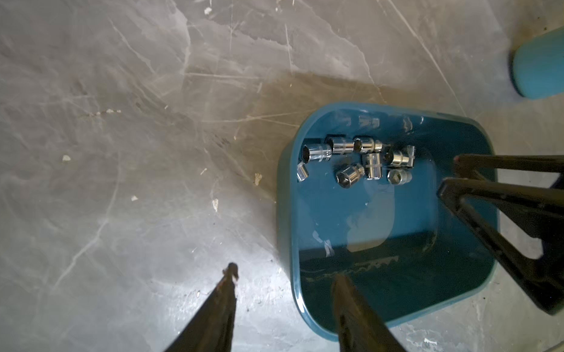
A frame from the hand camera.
d(point <84, 224>, point <186, 173>) (centimetres): 7.5
point <453, 128> camera distance (centimetres): 21.7
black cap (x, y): black cap not found
distance from camera to the marble table @ <116, 152> (centimetres): 15.3
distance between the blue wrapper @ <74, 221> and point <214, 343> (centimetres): can't see any blue wrapper
